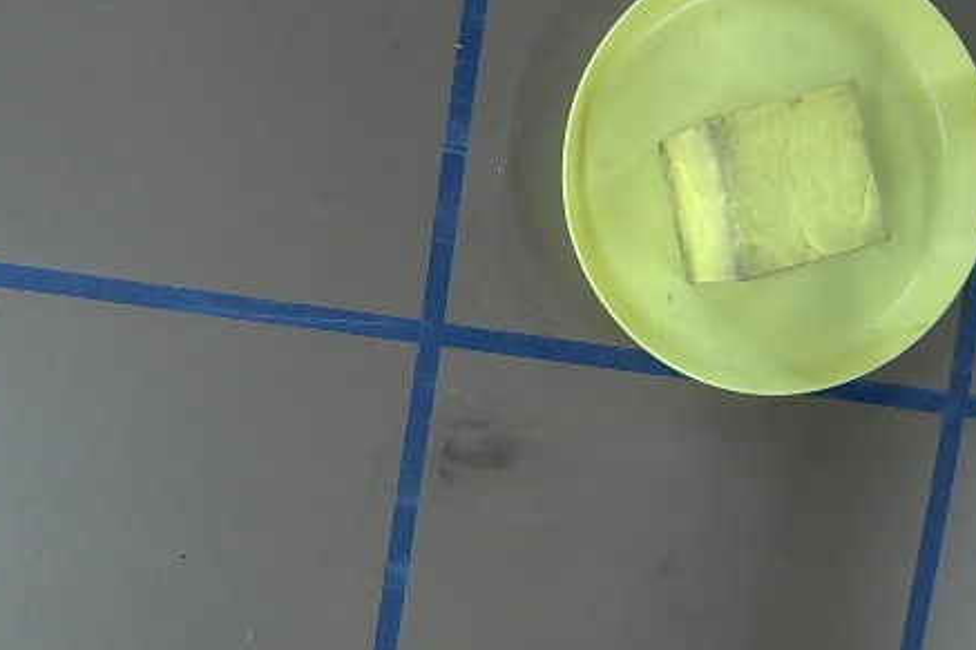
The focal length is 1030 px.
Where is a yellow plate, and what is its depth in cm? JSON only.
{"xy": [769, 21], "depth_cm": 43.3}
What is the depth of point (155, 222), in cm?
42.8
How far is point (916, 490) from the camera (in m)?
0.462
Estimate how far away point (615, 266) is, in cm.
43.7
